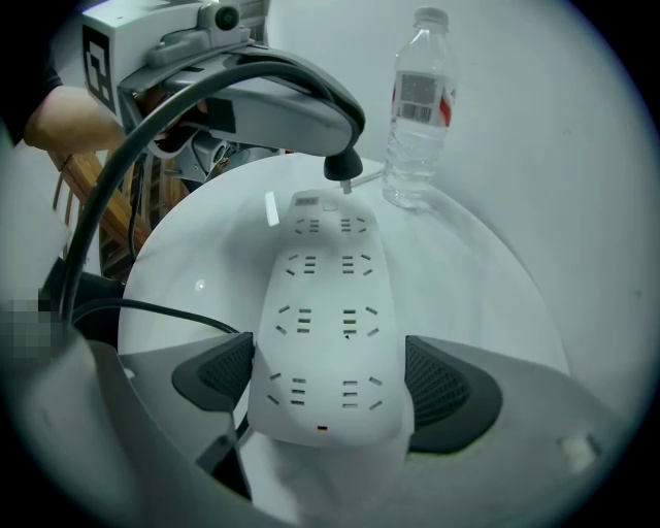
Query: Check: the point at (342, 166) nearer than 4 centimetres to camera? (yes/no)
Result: No.
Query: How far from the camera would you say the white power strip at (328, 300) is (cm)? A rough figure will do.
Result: 10 centimetres.
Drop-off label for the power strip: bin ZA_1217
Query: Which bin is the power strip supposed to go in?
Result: The power strip should go in bin ZA_1217.
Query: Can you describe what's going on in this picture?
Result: A gripper with dark textured pads is positioned around a white object with rows of slots, on a round white surface. A clear plastic bottle stands toward the back, and another device with a camera and a black-and-white marker reaches in from the upper left. Part of a person's arm is visible at the left edge.
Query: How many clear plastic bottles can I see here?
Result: One bottle
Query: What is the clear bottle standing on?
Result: The clear bottle is standing on the round white table.
